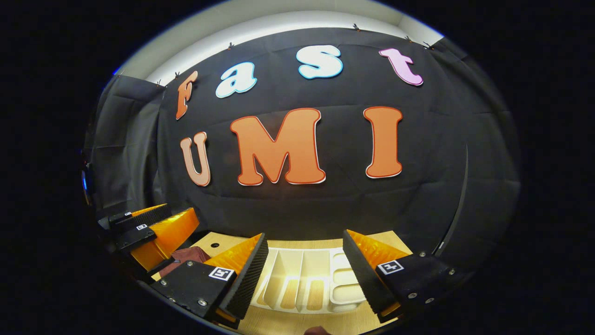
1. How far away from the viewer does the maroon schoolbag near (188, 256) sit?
That's 15.2 in.
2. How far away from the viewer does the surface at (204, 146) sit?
That's 23.4 in.
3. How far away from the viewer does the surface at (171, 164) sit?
That's 27.4 in.
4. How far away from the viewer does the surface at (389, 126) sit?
That's 18.3 in.
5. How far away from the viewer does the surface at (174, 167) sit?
That's 27.4 in.
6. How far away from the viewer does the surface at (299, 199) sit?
That's 23.3 in.
